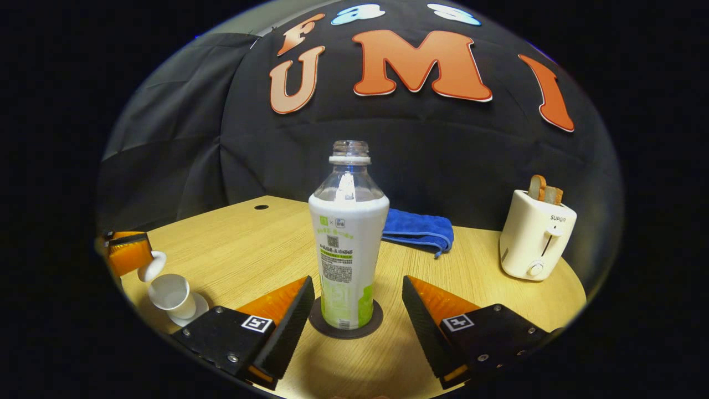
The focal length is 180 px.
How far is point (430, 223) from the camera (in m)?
0.36
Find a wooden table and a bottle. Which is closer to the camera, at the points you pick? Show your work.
Wooden table: pixel (243, 243), depth: about 32.1 cm
Bottle: pixel (348, 233), depth: about 10.3 cm
Depths: 10.3 < 32.1
Answer: bottle
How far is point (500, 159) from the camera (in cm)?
29.4
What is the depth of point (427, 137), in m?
0.36
